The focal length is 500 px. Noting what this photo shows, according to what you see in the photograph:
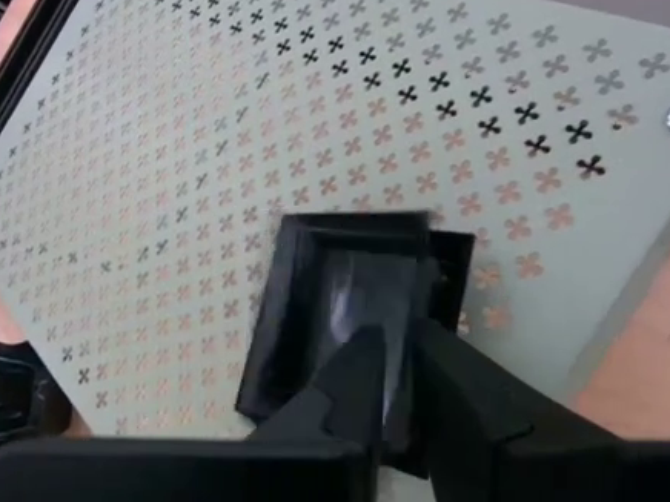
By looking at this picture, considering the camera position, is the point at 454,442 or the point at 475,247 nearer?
the point at 454,442

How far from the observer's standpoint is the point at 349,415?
63 mm

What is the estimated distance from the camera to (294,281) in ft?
0.435

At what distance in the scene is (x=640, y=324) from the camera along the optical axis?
23.6 cm

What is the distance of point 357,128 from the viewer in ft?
0.574

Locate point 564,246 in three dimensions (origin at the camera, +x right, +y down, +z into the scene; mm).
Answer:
(62, -1, 132)

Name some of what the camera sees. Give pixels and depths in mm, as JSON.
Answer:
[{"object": "square plate", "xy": [343, 306], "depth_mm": 123}]

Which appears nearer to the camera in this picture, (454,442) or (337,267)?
(454,442)

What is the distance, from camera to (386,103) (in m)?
0.172

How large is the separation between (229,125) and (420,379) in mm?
149

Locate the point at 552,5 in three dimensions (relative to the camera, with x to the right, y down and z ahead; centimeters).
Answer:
(6.8, -7.6, 15.1)

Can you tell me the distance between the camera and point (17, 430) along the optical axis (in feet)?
1.323

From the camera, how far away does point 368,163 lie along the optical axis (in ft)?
0.554

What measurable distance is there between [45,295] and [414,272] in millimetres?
199

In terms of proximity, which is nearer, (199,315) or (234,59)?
(199,315)

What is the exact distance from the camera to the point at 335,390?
0.070 metres

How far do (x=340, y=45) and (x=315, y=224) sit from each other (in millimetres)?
89

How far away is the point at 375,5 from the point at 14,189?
0.222m
